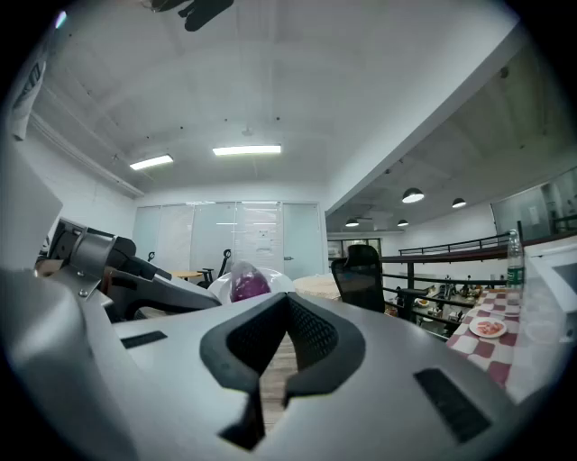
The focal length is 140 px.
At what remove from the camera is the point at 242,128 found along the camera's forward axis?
2.291 metres

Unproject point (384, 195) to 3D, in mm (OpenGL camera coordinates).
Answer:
(3231, 1141, -4034)

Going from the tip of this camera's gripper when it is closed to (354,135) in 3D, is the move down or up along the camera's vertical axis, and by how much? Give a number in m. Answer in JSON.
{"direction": "up", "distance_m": 1.613}

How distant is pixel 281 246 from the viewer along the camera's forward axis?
2.967m

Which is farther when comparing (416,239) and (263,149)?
(416,239)

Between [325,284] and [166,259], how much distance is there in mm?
3611

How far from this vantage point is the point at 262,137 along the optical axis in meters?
2.527

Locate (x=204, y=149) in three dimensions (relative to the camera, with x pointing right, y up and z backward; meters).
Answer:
(-2.006, 1.886, -2.615)

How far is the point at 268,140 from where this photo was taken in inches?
102.03

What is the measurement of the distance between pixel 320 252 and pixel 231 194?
2492 mm

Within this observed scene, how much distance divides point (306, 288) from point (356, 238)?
5.074 m

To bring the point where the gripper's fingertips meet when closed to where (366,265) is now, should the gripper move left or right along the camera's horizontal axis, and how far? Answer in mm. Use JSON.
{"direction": "right", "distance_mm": 636}

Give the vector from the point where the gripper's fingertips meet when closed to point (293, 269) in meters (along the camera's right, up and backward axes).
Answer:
(0.088, -0.832, -2.791)

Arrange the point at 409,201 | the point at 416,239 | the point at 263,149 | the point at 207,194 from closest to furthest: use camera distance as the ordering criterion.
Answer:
the point at 263,149, the point at 409,201, the point at 207,194, the point at 416,239

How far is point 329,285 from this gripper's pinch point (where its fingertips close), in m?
1.278

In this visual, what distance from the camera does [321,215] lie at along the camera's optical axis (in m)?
3.160

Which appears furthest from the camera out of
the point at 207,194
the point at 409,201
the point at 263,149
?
the point at 207,194

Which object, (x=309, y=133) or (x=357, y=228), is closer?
(x=309, y=133)

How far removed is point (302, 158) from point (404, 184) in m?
3.160

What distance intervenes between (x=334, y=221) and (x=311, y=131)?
363.1 centimetres

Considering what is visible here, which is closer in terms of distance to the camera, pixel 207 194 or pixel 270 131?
pixel 270 131

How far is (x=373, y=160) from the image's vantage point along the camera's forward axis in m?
1.516

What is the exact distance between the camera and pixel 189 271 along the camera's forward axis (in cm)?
258.9

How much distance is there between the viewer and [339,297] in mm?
1005

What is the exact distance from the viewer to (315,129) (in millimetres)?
2362

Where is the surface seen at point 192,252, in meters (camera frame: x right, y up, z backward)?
(-2.239, -0.539, -2.726)

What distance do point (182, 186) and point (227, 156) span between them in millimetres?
1496
